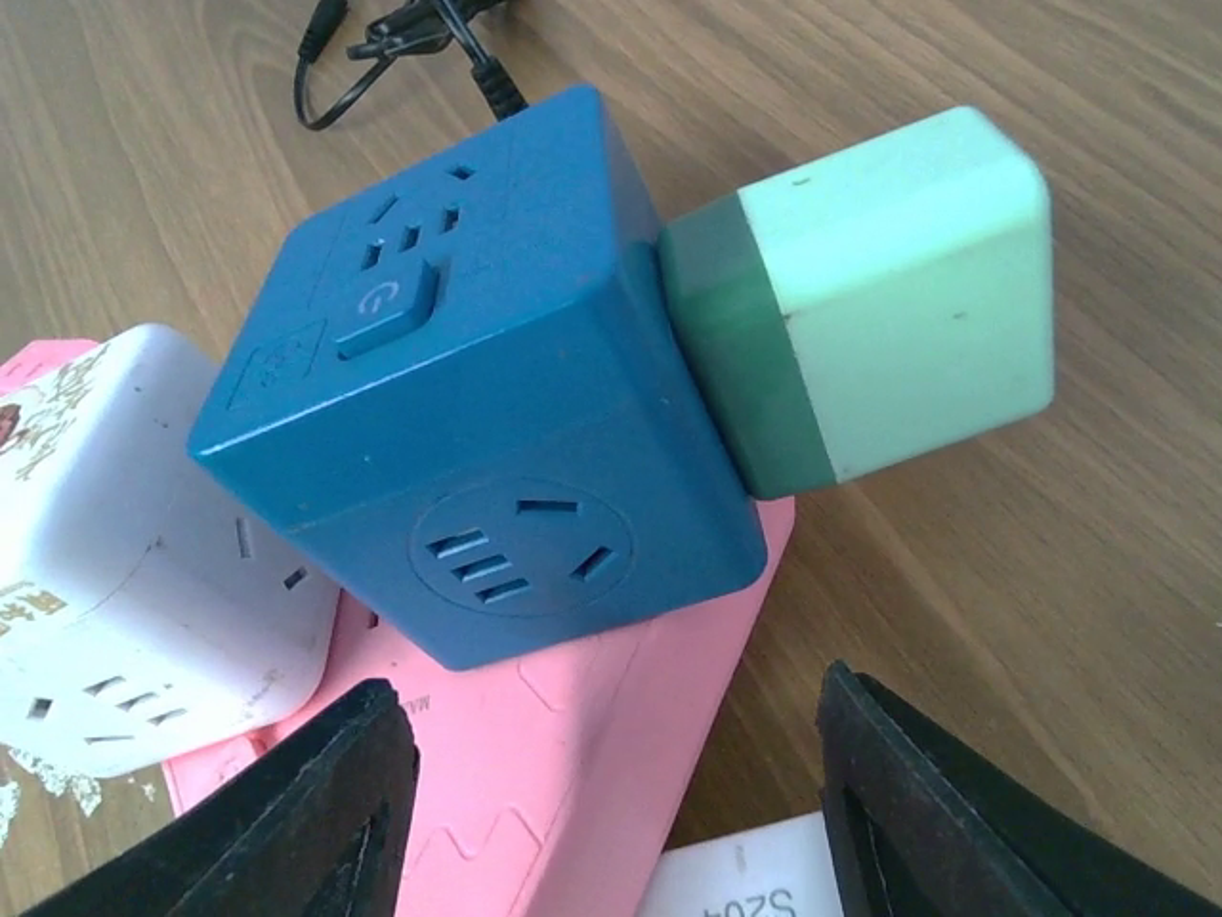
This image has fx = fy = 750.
Should the camera pan left to bring the green plug to the centre of the shot?
Answer: no
Spin the picture a full turn in its own plane. Which side of the blue cube @ (455, 405) is the white power strip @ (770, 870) on then, left or right?
Answer: right
Should a gripper that must stay clear of the blue cube @ (455, 405) avoid moving right from the white power strip, as seen by the camera?
Answer: no
If a waterline drawn on the image rose steadily from its bottom edge, which of the blue cube @ (455, 405) or the white power strip would it reach first?
Answer: the white power strip
Turn the image upside down: which of the white power strip or the blue cube @ (455, 405) would now appear lower?
Answer: the blue cube
